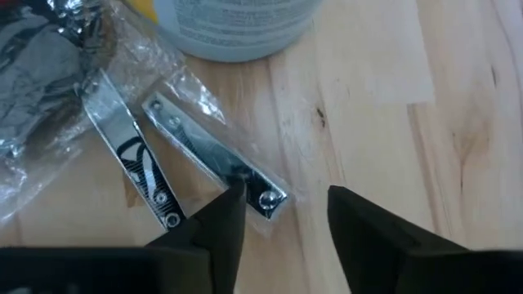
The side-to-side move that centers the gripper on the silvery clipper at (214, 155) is 34 mm to the left.
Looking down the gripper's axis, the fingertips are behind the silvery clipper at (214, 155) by 24 mm.
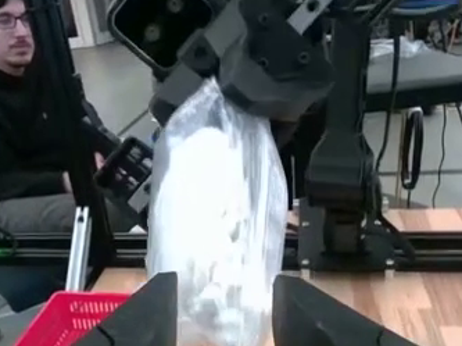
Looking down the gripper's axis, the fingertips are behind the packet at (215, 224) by 36 mm.
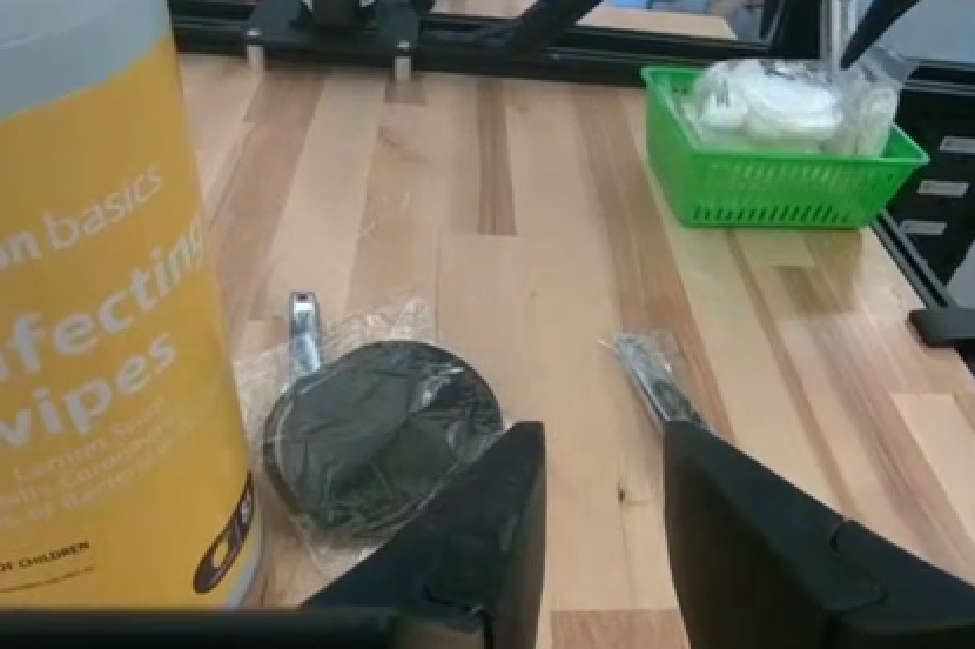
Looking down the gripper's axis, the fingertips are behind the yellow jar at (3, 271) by 30 mm.
